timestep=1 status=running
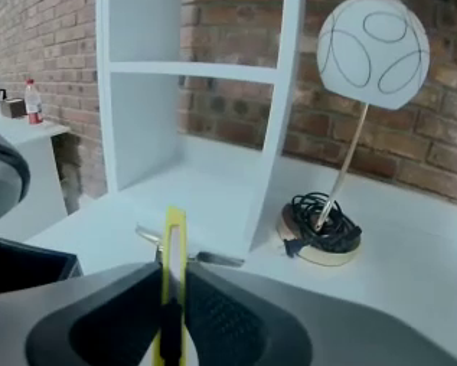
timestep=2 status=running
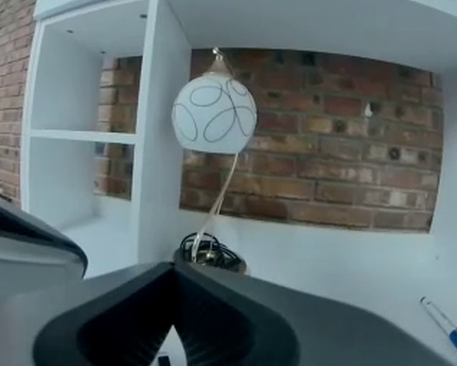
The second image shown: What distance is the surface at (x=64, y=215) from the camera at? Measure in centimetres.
Around 44.3 cm.
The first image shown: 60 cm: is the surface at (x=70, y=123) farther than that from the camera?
yep
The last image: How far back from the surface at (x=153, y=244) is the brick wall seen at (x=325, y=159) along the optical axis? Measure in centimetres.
My estimate is 18.5 cm.
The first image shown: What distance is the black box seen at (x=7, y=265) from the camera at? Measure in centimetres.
The depth is 12.6 cm.
